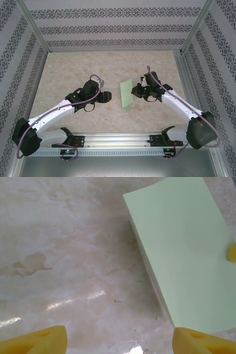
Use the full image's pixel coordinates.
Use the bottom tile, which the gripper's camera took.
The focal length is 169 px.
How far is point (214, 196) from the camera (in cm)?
44.3
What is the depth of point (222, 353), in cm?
7.2
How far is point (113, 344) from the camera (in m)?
0.24
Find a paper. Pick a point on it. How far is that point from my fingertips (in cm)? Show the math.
Where the fingertips would meet: pixel (120, 334), depth ~ 9.4 cm
Paper: pixel (186, 251), depth ~ 20.4 cm
Forward = object depth - fingertip depth = 20.4 - 9.4 = 11.0 cm
Right of the fingertips ~ 8.1 cm
Down from the fingertips ~ -6.1 cm
Distance = sqrt(forward**2 + right**2 + down**2) = sqrt(11.0**2 + 8.1**2 + (-6.1)**2) = 15.0 cm
